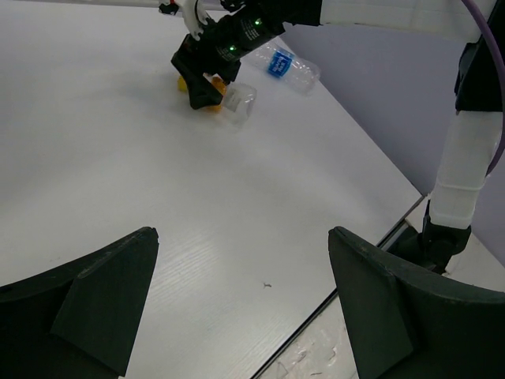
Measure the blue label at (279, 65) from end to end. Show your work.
Actual size: about 6.3 cm
Endpoints: (275, 76), (286, 50)
Size in the image = sqrt((286 - 275)^2 + (76 - 50)^2) = 28 px
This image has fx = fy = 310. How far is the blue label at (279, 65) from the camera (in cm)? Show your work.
Distance = focal length * actual size / size in the image = 310 * 6.3 / 28 = 69.8 cm
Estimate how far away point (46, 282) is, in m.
0.078
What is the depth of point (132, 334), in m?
0.117
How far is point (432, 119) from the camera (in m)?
0.739
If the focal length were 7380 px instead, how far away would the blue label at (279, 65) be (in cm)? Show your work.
Distance = focal length * actual size / size in the image = 7380 * 6.3 / 28 = 1660.5 cm
